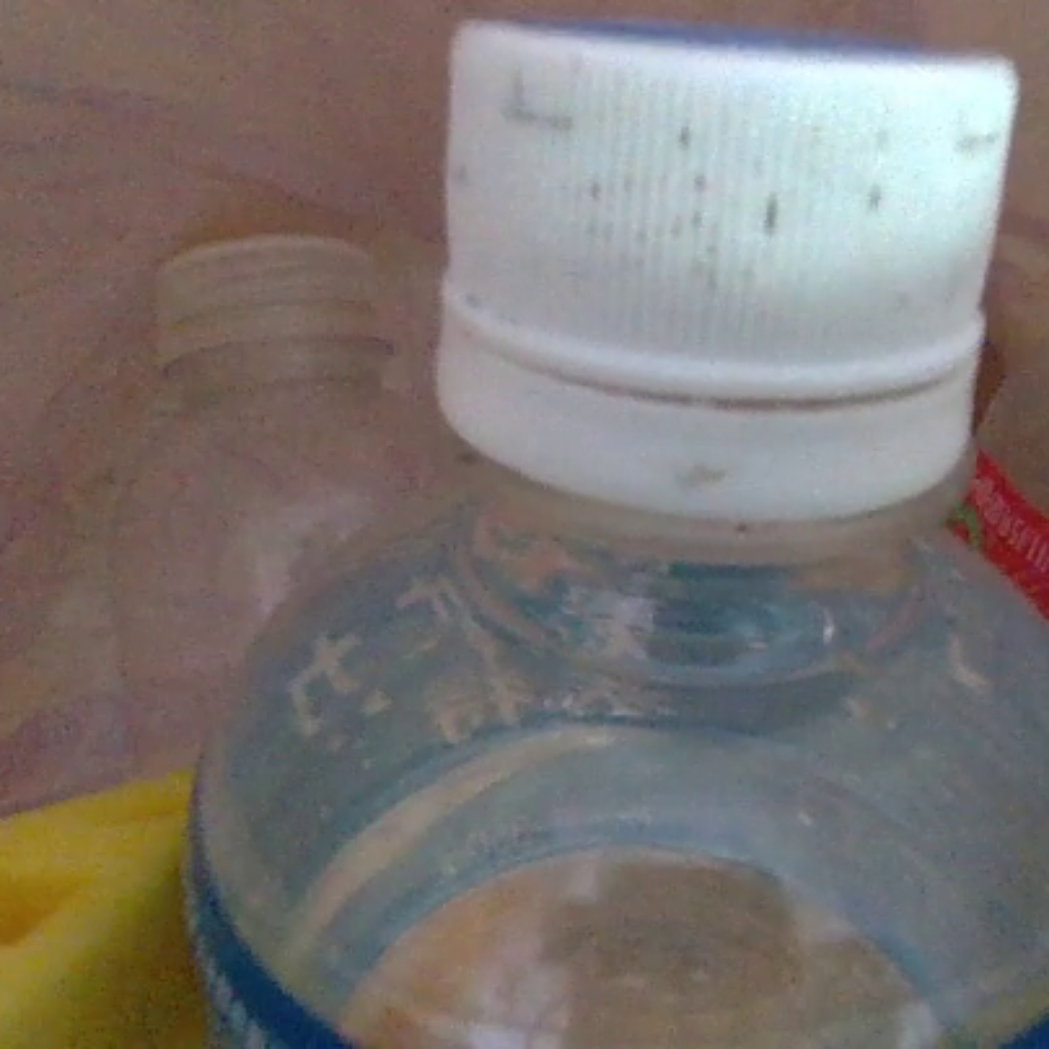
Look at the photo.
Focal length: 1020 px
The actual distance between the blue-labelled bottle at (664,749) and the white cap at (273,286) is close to 13.0 centimeters.
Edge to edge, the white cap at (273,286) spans 1.8 centimeters.
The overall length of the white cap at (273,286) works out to 3.6 centimeters.
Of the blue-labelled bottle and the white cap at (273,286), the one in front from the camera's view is the blue-labelled bottle.
